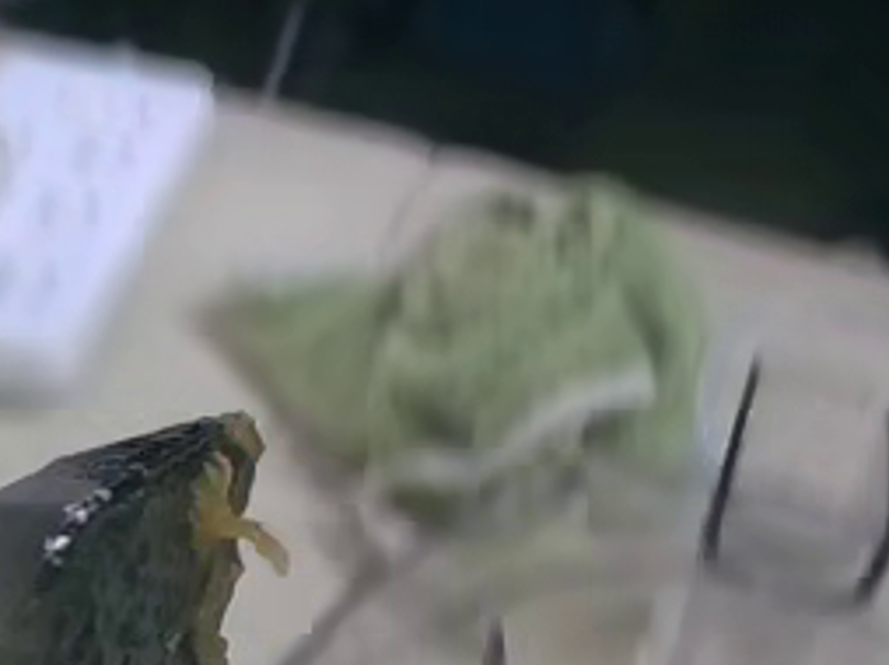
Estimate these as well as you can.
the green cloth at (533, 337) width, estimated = 15 centimeters.
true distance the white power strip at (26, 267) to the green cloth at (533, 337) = 18 centimeters.
